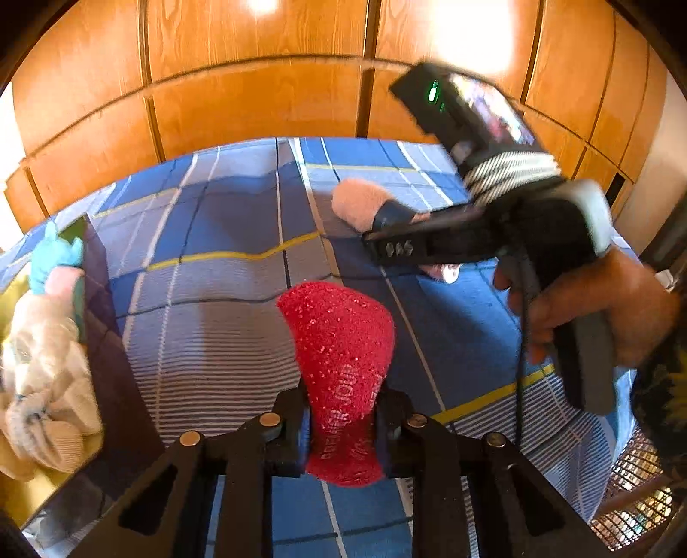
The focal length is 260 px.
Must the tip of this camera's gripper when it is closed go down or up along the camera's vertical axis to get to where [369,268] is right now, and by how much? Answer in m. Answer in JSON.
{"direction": "up", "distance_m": 0.059}

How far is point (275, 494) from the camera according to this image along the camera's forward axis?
4.02 inches

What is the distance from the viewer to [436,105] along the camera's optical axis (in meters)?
0.088

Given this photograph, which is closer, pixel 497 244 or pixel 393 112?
pixel 497 244

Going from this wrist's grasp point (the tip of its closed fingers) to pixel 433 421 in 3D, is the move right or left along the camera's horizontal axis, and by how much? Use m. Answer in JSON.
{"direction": "right", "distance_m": 0.030}

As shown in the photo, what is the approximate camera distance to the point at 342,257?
205 mm

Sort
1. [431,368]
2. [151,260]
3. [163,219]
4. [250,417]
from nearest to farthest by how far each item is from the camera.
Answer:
[250,417], [431,368], [151,260], [163,219]

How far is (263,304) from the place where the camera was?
0.580 ft

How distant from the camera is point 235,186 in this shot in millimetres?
279

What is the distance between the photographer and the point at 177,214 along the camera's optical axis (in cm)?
23.8

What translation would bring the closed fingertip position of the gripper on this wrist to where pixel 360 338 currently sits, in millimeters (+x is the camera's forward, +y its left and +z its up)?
(-32, -7, 20)

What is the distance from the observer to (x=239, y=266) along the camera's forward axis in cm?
19.7

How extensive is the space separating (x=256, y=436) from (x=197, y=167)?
1.294ft

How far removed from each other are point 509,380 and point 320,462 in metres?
0.137

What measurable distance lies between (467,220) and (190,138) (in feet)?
1.570

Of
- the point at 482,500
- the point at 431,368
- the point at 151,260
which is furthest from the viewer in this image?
the point at 151,260

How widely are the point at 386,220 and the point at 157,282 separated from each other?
192 millimetres

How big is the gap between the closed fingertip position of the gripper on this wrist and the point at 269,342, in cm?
5.3

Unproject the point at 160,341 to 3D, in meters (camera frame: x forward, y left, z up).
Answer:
(0.148, 0.124, -0.028)

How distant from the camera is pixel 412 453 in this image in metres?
0.068

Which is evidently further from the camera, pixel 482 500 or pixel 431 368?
pixel 431 368

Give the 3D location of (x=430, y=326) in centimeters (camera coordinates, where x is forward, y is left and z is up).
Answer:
(17.1, -5.9, -1.8)

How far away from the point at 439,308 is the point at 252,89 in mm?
435

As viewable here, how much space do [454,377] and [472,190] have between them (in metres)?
0.110

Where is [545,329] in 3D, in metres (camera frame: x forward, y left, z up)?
(0.111, -0.109, -0.016)

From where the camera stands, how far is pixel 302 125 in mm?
390

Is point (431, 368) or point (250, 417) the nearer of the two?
point (250, 417)
